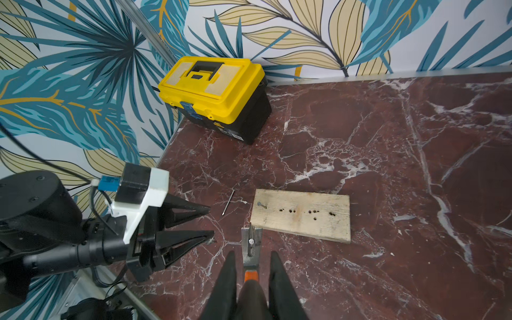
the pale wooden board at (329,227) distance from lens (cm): 34
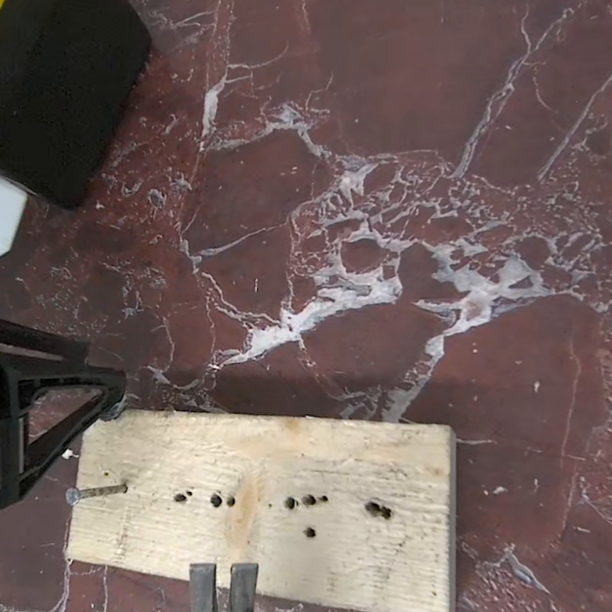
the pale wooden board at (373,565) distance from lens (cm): 26
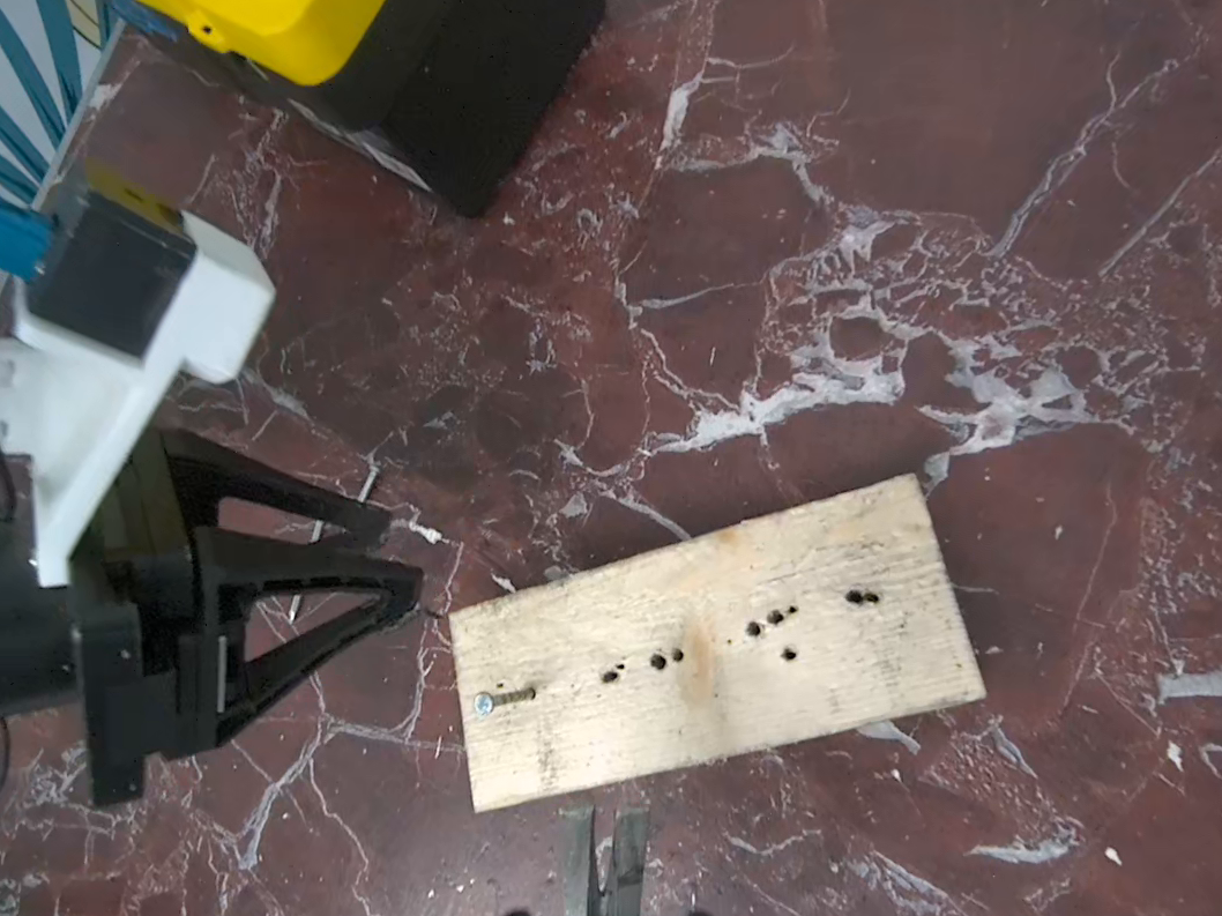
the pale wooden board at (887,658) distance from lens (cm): 28
